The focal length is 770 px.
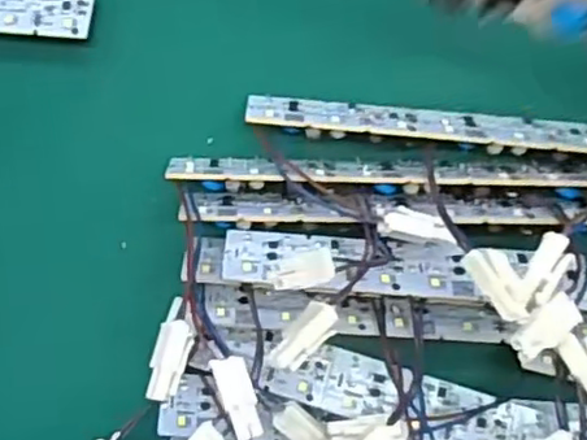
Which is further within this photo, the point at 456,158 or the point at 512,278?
the point at 456,158

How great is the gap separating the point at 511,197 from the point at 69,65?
0.606 feet

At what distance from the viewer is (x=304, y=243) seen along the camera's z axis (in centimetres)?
28.4

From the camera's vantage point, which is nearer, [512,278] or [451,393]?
[512,278]

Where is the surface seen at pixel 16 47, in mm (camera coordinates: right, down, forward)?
(-116, -72, 308)

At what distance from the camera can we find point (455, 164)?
0.301 metres

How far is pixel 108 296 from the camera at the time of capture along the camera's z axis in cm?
32.1

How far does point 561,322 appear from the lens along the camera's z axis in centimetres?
24.3

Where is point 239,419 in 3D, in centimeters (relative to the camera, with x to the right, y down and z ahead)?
(-1.8, 6.3, 24.1)

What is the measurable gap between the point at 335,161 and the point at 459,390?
9.4cm

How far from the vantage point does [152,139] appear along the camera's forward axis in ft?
1.110

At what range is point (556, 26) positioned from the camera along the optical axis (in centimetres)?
25.2

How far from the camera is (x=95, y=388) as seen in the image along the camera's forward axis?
0.312 m

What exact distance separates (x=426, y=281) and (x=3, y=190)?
171mm

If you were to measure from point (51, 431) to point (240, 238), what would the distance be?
11.5cm

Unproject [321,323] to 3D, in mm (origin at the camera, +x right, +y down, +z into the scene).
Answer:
(8, 33, 246)

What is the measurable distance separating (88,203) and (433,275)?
14.5 cm

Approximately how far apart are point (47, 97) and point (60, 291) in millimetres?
83

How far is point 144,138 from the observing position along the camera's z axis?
33.7 cm

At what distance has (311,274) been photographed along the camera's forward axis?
0.231m
